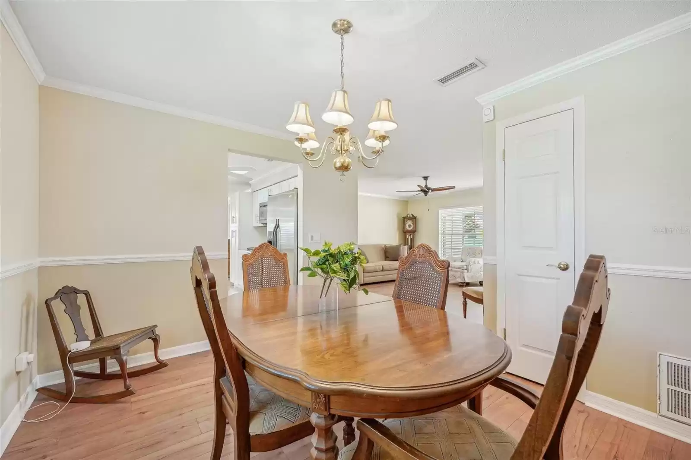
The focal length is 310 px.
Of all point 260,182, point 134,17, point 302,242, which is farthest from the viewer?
point 260,182

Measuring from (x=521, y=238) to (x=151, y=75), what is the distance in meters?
3.16

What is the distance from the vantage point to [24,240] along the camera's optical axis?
2.08m

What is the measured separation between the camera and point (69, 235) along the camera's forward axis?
249 centimetres

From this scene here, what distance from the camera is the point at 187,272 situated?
3057 mm

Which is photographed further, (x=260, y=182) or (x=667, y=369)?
(x=260, y=182)

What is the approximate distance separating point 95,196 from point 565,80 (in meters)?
3.84

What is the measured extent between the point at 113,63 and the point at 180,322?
225cm

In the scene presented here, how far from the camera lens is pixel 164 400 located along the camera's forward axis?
215 cm

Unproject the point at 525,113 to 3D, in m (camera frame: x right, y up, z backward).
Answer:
(1.44, 0.93, -2.46)

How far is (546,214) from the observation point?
232 centimetres

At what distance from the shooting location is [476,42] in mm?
1944

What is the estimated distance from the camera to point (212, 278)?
3.44ft

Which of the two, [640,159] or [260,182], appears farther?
[260,182]

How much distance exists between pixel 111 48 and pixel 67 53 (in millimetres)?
354

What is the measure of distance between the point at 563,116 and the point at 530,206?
68 cm

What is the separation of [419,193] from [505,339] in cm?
636

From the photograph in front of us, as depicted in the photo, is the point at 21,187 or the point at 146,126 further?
the point at 146,126

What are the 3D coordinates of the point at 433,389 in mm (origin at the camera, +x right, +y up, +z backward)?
(250, -453, -869)

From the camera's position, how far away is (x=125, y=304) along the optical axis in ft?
8.94

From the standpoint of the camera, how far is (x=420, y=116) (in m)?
3.13

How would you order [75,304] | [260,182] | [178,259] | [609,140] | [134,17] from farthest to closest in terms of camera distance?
[260,182] > [178,259] > [75,304] > [609,140] > [134,17]

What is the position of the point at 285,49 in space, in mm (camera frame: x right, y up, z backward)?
(-391, 1180, -2002)
